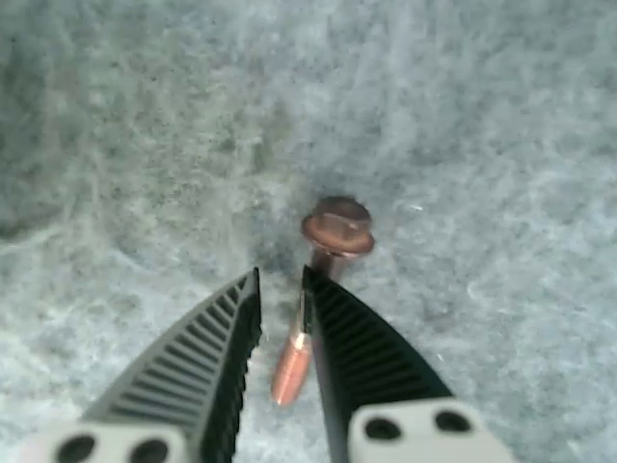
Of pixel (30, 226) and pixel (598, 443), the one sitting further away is pixel (598, 443).
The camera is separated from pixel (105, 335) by 5.7 inches.
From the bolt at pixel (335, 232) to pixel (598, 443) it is 5.5 inches.
